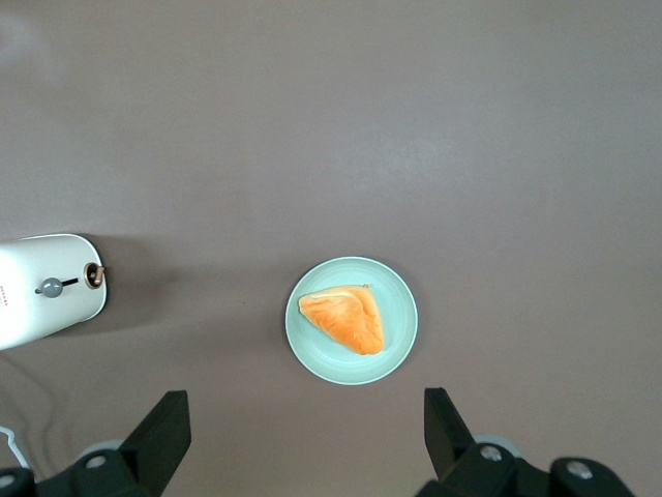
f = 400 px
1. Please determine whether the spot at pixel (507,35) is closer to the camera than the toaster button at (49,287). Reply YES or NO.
NO
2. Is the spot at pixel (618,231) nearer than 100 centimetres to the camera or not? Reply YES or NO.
YES
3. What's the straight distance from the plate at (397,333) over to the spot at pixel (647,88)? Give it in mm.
520
